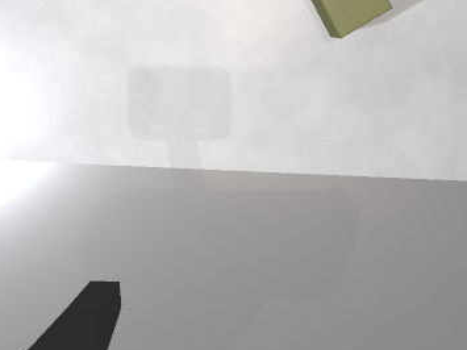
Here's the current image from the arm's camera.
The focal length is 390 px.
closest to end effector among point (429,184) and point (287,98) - Point (287,98)
